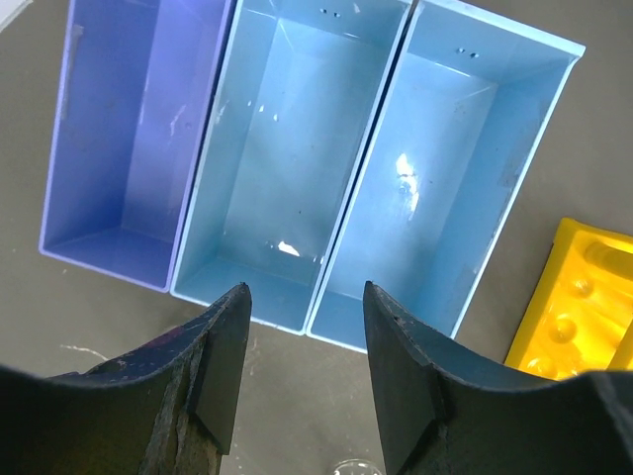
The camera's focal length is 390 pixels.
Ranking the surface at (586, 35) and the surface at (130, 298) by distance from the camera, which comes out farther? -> The surface at (130, 298) lies farther out.
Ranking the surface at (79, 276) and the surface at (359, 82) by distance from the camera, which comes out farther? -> The surface at (79, 276) lies farther out.
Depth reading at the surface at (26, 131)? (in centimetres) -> The depth is 26.4 centimeters.
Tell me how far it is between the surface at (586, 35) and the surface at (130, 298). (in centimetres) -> ~34.6 centimeters
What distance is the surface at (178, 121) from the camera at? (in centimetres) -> Looks like 25.0 centimeters.
